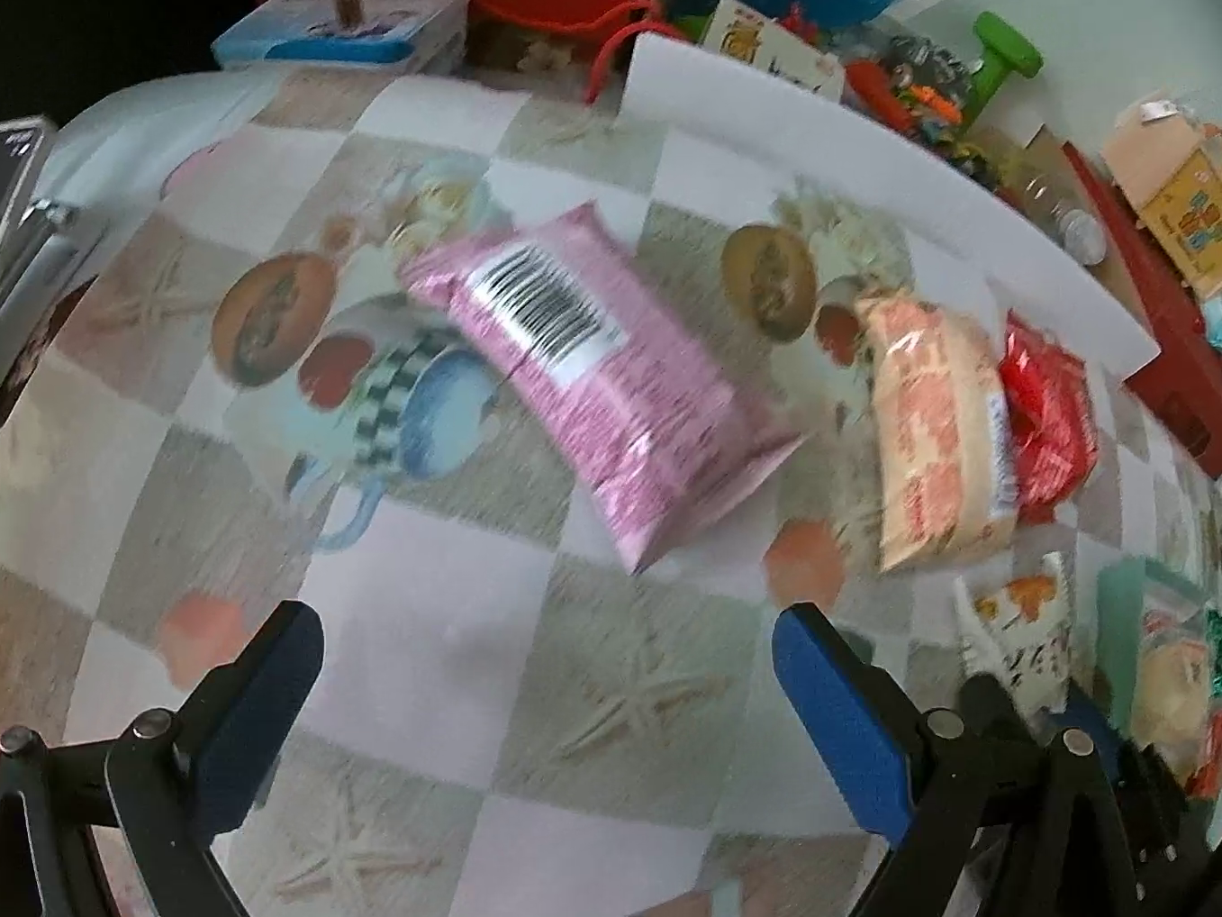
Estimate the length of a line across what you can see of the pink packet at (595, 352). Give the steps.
True size ≈ 9.4 cm
Edge pixels: (504, 236), (723, 513)
Size in pixels = √((723 − 504)² + (513 − 236)²) = 353 px
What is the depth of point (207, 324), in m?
0.155
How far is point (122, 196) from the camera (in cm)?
17.9
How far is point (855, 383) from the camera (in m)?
0.176
